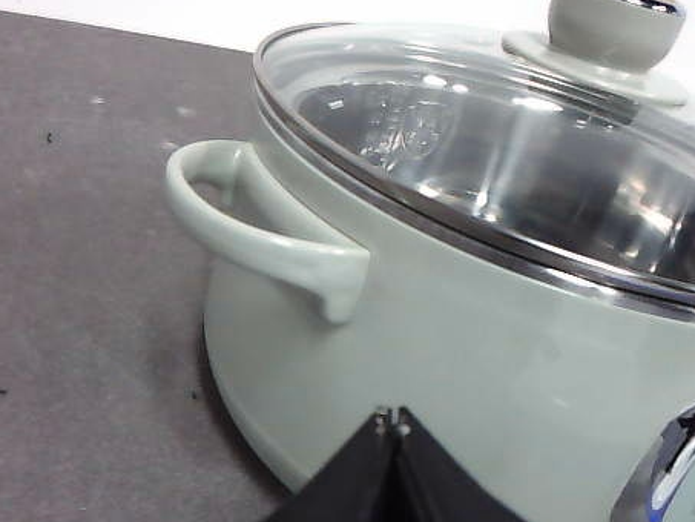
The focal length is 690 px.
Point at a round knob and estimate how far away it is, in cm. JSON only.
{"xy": [611, 20], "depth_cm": 23.0}
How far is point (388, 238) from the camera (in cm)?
18.5
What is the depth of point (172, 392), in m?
0.299
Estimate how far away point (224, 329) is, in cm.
25.0
